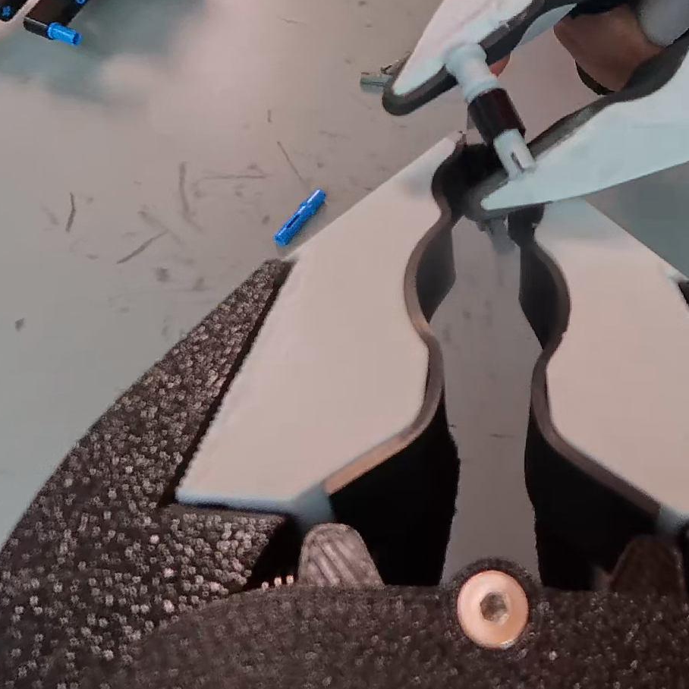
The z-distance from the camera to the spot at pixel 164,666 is 6cm.
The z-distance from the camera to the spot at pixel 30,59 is 23cm.
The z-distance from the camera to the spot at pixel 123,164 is 22cm.
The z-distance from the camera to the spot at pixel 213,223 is 22cm.
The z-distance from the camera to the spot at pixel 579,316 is 8cm.
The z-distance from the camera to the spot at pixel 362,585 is 6cm.
